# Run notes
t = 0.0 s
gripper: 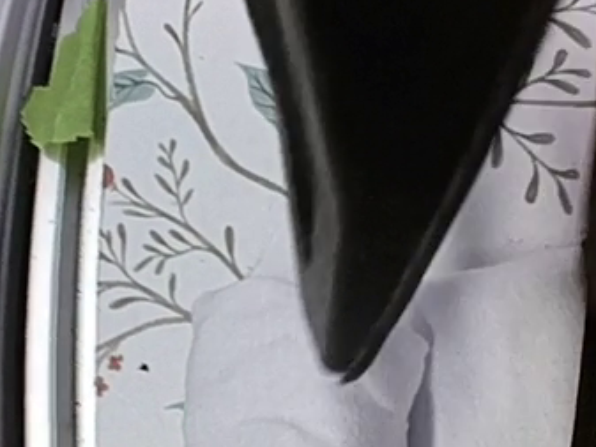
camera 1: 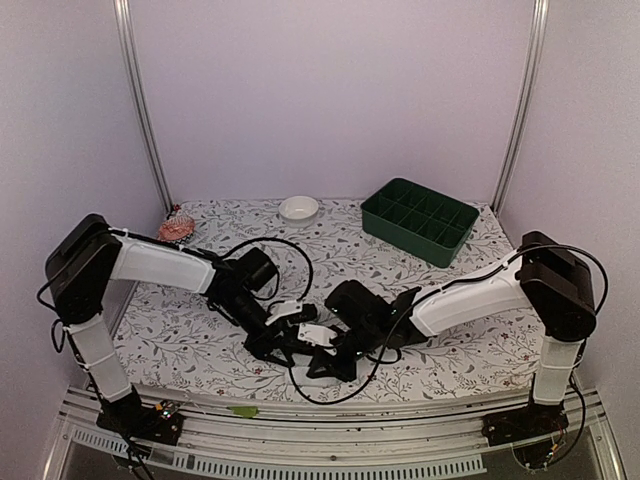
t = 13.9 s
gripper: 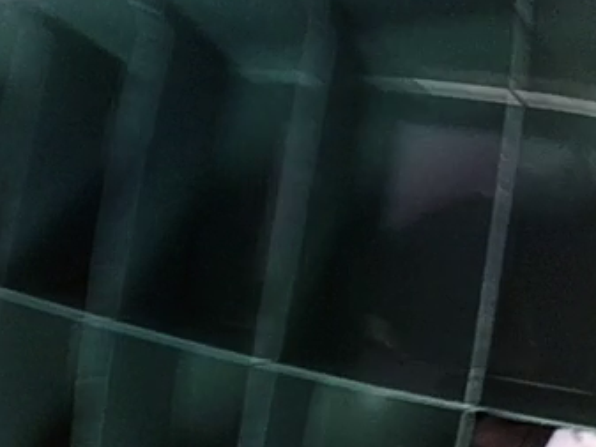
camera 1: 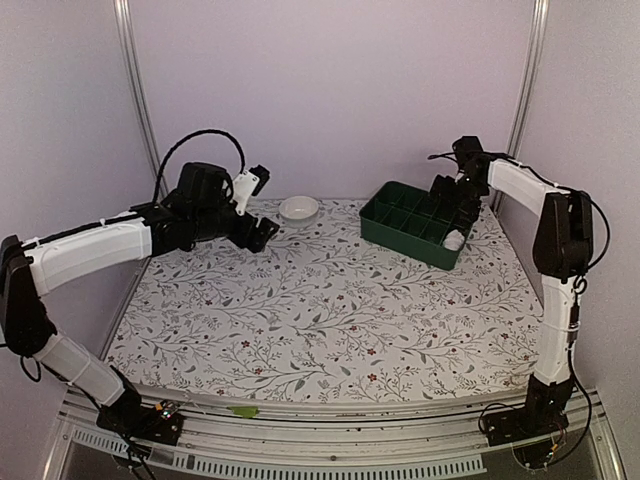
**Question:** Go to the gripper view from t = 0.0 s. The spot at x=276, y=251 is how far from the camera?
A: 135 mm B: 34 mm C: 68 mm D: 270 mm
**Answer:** A

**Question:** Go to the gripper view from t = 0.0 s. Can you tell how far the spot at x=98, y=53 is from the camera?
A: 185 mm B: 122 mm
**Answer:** A

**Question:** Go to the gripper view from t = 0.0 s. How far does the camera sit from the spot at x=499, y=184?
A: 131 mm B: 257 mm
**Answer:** A

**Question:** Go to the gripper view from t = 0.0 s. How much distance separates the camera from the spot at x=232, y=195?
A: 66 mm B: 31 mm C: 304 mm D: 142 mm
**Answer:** D

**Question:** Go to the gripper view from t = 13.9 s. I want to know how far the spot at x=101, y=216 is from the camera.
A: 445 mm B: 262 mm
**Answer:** B

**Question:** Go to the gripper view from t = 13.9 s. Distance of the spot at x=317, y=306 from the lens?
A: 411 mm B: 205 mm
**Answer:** B

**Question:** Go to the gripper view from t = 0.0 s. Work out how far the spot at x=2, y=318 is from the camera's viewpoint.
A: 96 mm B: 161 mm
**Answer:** B

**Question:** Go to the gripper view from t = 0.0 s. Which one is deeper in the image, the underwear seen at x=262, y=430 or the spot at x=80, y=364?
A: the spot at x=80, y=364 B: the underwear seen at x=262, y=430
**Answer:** A

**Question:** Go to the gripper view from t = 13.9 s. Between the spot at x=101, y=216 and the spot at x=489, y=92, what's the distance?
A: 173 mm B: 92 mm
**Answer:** A

